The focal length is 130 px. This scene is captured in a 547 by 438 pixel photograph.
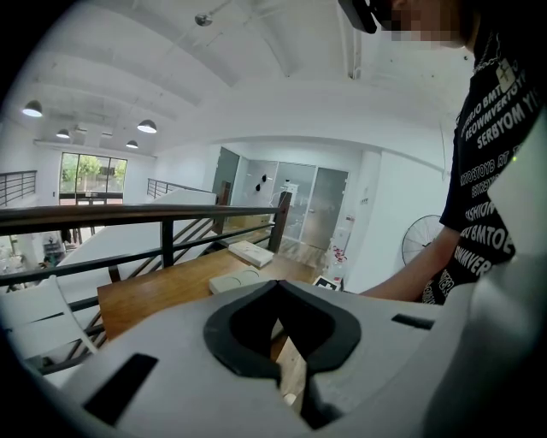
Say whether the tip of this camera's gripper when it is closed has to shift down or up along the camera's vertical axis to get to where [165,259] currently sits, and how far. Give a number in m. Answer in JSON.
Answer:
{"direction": "down", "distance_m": 0.167}

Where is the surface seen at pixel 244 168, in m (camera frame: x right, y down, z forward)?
(-1.163, -1.858, 4.619)

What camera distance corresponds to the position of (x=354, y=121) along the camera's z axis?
150.8 cm

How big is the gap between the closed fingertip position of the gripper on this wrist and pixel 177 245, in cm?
78.2

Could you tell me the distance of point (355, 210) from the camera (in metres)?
2.742

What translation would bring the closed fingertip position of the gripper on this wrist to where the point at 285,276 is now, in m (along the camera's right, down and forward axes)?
(0.051, 0.289, 0.612)

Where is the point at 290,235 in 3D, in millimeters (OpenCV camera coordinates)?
(506, 578, 4289)

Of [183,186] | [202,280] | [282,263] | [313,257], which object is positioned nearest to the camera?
[202,280]

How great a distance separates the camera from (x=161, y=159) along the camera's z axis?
4.407 metres

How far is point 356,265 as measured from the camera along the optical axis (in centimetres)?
166.4

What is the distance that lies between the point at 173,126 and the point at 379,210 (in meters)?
6.763

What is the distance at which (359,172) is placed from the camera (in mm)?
3250

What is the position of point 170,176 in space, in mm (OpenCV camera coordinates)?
(-3935, -1576, 3988)

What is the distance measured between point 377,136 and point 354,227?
1.754 m

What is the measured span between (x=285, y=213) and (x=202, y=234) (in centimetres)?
174.5

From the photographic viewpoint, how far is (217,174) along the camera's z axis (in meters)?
3.692

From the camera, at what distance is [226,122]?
2491mm

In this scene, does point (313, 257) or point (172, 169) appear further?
point (172, 169)

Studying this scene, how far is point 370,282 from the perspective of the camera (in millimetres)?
1587

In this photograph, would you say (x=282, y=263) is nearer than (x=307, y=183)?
Yes

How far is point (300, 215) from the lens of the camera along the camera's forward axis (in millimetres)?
4115

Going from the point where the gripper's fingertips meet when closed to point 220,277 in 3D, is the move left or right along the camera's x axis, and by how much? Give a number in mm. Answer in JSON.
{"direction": "left", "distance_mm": 247}

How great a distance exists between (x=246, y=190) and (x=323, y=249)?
11.346 ft

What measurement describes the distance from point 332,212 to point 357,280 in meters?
2.378

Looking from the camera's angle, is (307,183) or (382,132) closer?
(382,132)

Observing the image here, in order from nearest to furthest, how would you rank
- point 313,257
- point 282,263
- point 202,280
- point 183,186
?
point 202,280
point 282,263
point 313,257
point 183,186

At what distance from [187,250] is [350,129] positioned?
3.464m
